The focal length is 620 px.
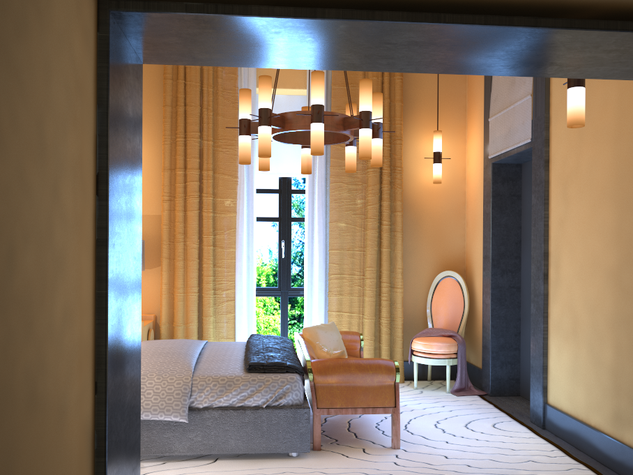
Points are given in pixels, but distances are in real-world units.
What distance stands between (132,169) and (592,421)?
330 centimetres

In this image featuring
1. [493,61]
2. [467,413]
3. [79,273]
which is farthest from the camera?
[467,413]

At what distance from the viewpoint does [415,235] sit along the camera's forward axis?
648 cm

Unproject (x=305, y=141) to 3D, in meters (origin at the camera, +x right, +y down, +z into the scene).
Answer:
(-0.08, -0.74, 4.78)

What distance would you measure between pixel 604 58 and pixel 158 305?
483cm

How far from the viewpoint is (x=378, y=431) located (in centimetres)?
449

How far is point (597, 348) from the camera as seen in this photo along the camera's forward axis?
3.95 meters

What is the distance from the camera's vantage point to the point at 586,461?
3897 mm

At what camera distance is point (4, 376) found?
1315 mm

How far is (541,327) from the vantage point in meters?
4.66

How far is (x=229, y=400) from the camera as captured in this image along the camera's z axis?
151 inches

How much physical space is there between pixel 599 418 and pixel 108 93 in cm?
351

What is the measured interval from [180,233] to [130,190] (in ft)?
12.1

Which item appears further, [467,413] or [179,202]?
[179,202]

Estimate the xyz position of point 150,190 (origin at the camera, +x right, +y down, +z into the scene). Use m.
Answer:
(-1.68, -0.48, 6.25)

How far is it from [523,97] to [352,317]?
2.65m

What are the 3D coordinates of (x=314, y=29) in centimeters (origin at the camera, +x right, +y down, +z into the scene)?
(-1, -74, 224)

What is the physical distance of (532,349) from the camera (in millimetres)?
4797

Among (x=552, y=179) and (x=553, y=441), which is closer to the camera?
(x=553, y=441)

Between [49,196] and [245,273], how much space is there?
4.60 meters

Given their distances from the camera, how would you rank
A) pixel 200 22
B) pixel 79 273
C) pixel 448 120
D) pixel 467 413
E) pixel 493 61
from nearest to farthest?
1. pixel 79 273
2. pixel 200 22
3. pixel 493 61
4. pixel 467 413
5. pixel 448 120

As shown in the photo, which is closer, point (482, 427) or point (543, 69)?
point (543, 69)

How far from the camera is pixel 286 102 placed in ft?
21.7
